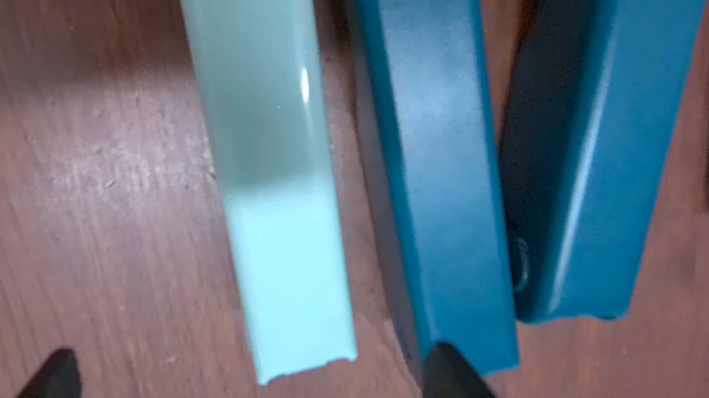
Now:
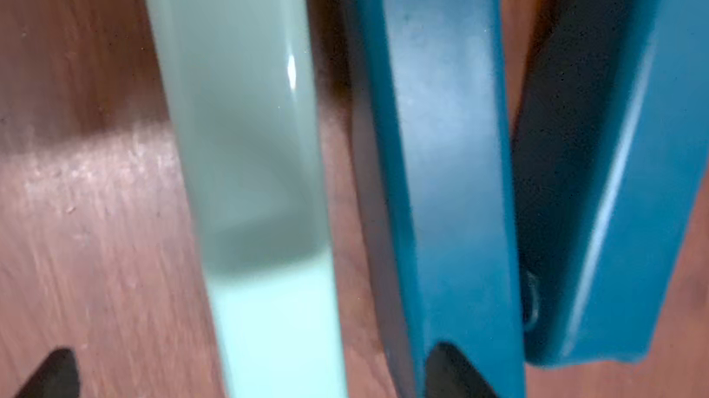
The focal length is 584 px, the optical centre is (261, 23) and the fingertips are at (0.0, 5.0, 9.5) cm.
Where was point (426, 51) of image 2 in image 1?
[415, 32]
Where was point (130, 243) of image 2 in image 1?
[162, 213]
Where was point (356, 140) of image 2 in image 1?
[360, 121]
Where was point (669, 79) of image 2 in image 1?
[634, 62]
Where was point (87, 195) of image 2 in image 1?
[124, 170]
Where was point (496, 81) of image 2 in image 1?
[478, 61]
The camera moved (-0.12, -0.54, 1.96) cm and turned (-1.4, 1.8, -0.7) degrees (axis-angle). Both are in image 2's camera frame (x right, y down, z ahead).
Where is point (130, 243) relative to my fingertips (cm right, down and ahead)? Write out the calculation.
In image 1: (162, 213)
Lens distortion: small
With the camera's turn undone = (162, 213) rotated by (1.4, -1.8, 0.7) degrees = (142, 197)
Shift in y = 197 − 243 = -46 px
Pixels from centre = 197 − 23 = 174 px
Depth = (focal length × move down − pixels from centre × move ahead) / shift = (584 × (-0.54) − 174 × 1.96) / (-46) = (-315.36 − 341.04) / (-46) = -656.4 / (-46) = 14.3 cm
Right of the camera ≈ -3.2 cm
Down from the camera ≈ 5.0 cm
Offset = (right, down, depth) − fingertips = (-3.2, 5.0, 14.3) − (0.0, 5.0, 9.5) = (-3.2, 0.0, 4.8) cm
Is that point where the fingertips would close? no
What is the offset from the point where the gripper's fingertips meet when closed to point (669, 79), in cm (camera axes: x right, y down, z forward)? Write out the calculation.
In image 1: (634, 62)
Lens distortion: small
With the camera's turn undone = (634, 62) rotated by (1.4, -1.8, 0.7) degrees = (608, 51)
Shift in x = 608 − 669 = -61 px
Pixels from centre = 608 − 261 = 347 px
Depth = (focal length × move right − pixels from centre × move ahead) / shift = (584 × (-0.12) − 347 × 1.96) / (-61) = (-70.08 − 680.12) / (-61) = -750.2 / (-61) = 12.3 cm
Right of the camera = (x − centre x) × depth / focal length = (669 − 261) × 12.3 / 584 = 8.6 cm
Down from the camera = (y − centre y) × depth / focal length = (79 − 23) × 12.3 / 584 = 1.2 cm
Offset = (right, down, depth) − fingertips = (8.6, 1.2, 12.3) − (0.0, 5.0, 9.5) = (8.6, -3.8, 2.8) cm
Is that point where the fingertips would close? no
